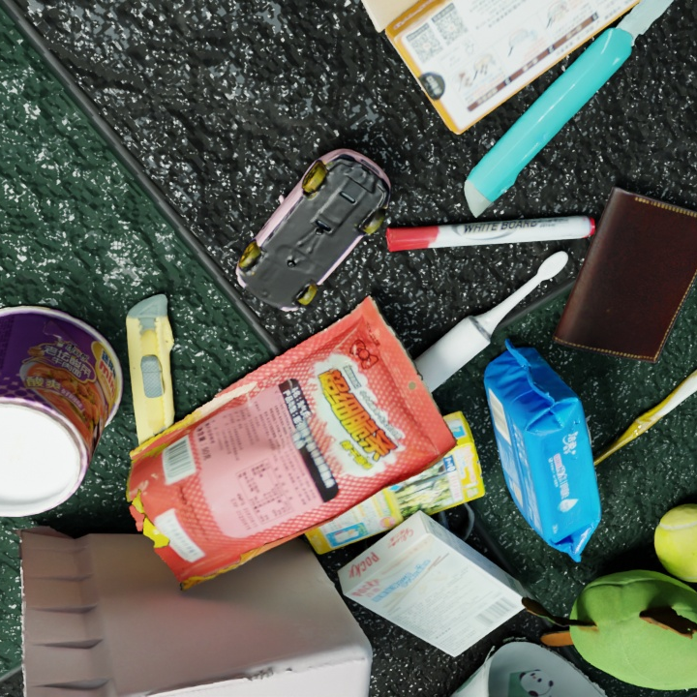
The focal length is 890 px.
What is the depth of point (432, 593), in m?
0.70
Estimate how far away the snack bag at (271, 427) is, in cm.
59.7
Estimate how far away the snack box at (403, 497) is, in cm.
66.1
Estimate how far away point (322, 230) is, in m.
0.55
